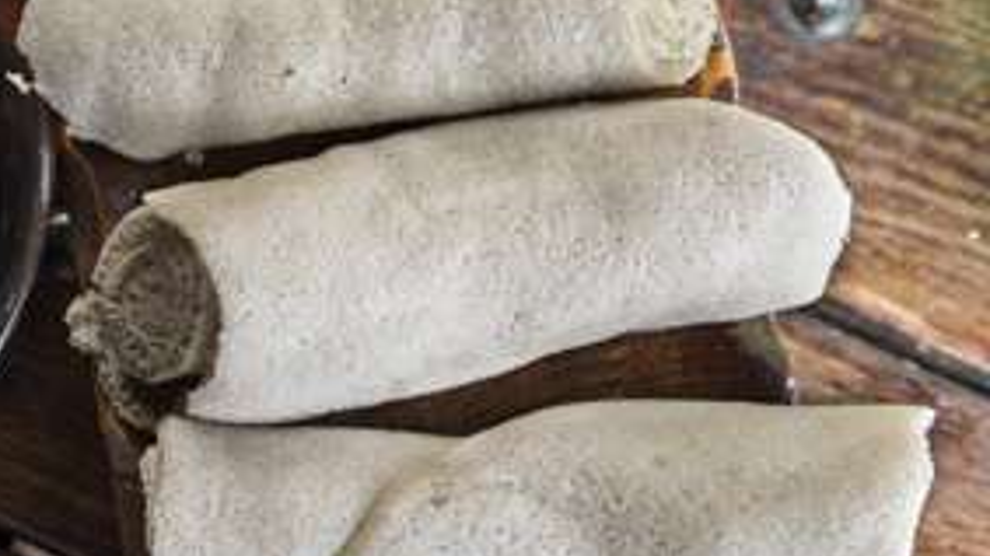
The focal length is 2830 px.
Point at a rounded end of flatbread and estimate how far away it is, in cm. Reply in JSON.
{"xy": [148, 316], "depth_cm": 61.4}
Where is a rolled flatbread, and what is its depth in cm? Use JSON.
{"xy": [536, 529], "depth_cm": 60.0}
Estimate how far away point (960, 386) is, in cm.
68.5
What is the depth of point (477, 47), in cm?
61.5
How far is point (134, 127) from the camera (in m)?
0.619
